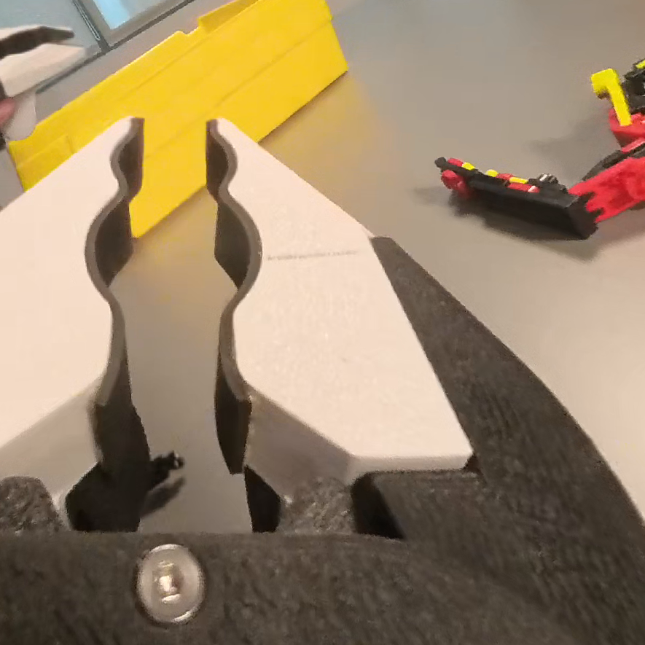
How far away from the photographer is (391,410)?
7.7 centimetres

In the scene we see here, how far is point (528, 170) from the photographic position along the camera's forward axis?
284 millimetres

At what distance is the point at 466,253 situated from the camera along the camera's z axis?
258 millimetres

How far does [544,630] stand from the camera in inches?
2.40

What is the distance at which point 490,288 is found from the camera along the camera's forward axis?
0.781 ft
